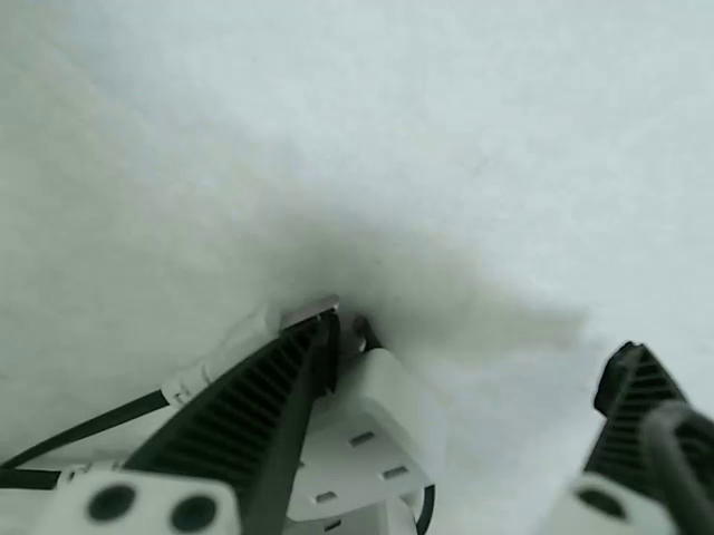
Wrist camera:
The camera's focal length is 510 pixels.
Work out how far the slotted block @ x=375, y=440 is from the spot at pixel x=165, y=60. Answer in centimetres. 9.9 centimetres
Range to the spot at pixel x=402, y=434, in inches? 4.8 inches
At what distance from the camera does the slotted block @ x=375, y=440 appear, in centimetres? 12.2 centimetres
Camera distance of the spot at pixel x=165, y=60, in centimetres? 11.1 centimetres
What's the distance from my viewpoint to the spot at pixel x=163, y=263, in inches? 5.6 inches
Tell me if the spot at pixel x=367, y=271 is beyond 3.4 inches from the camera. Yes
